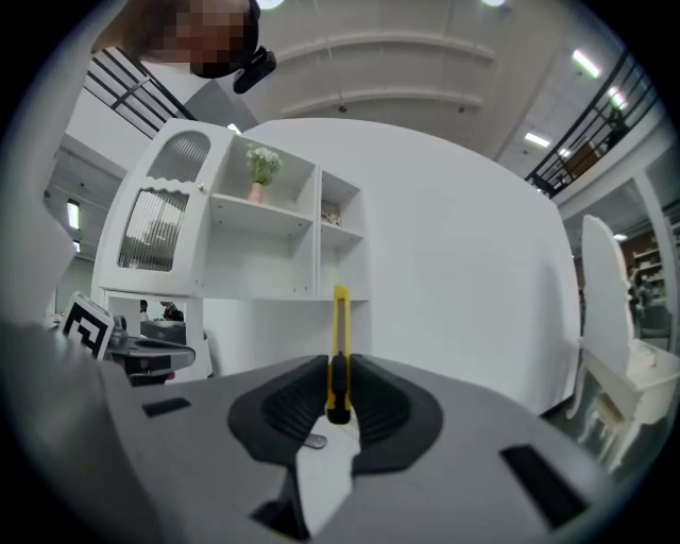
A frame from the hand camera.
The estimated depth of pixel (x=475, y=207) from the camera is 35.2 inches.
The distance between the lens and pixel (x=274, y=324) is 42.0 inches.
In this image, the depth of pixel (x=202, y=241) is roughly 16.8 inches.
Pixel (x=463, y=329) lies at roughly 30.4 inches from the camera.
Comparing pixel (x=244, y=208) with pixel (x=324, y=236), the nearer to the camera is pixel (x=244, y=208).
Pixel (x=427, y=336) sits 32.0 inches from the camera.
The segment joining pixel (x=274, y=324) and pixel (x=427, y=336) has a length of 39.2 inches.
